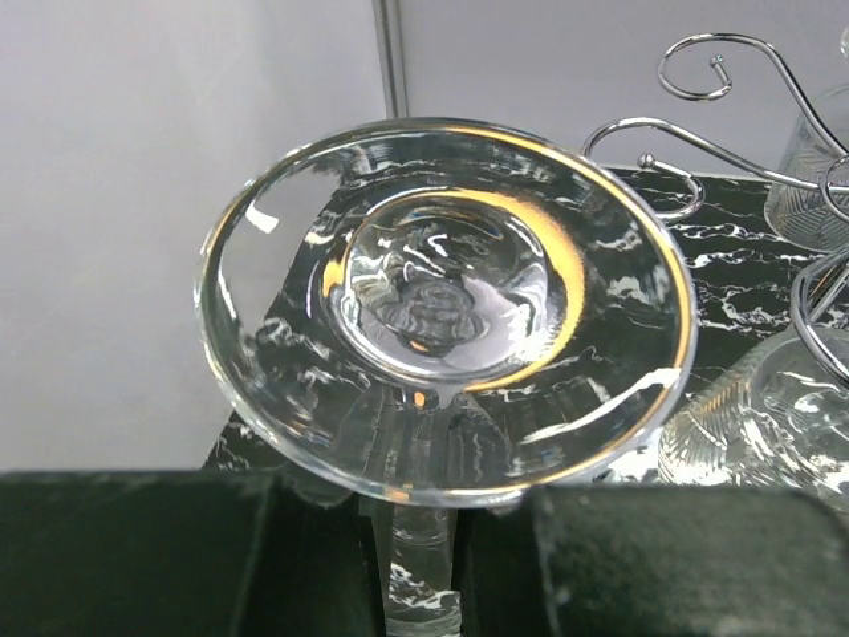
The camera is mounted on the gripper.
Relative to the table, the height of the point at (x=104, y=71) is 317 millimeters.
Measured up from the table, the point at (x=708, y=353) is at 0 millimeters.
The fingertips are 328 millimeters off the table.
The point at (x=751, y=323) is 0 millimeters above the table.
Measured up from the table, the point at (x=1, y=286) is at 264 millimeters.
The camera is 456 millimeters above the table.
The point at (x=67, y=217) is 266 millimeters above the table.
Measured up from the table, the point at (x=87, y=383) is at 175 millimeters.
